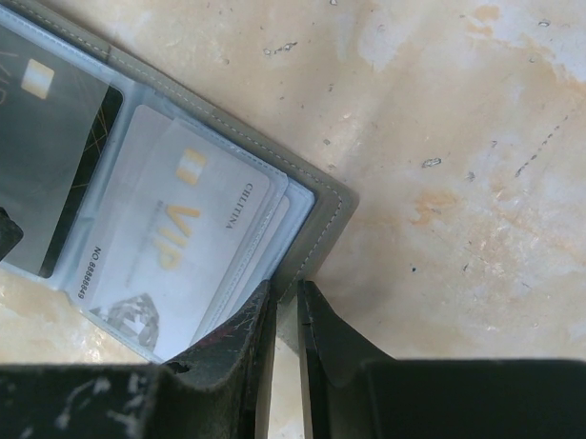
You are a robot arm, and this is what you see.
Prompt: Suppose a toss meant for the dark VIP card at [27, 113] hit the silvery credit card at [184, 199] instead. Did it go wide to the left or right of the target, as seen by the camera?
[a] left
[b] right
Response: [b] right

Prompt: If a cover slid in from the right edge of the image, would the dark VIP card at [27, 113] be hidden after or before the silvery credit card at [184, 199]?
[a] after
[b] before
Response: [a] after

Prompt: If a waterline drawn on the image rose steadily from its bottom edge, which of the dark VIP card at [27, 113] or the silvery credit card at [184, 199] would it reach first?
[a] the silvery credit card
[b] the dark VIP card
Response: [a] the silvery credit card

